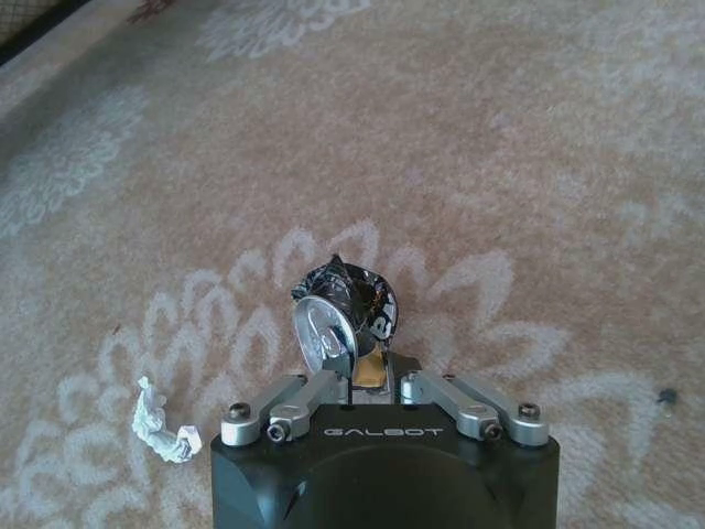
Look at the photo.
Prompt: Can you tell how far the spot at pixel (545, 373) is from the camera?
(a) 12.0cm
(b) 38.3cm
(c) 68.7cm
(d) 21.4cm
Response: (d) 21.4cm

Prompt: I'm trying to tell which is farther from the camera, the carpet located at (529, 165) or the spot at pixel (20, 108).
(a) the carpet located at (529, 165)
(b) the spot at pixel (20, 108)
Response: (b) the spot at pixel (20, 108)

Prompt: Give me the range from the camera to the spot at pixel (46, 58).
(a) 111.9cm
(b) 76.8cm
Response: (a) 111.9cm

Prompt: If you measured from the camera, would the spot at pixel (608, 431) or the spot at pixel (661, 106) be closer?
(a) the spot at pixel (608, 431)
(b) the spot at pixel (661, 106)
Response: (a) the spot at pixel (608, 431)

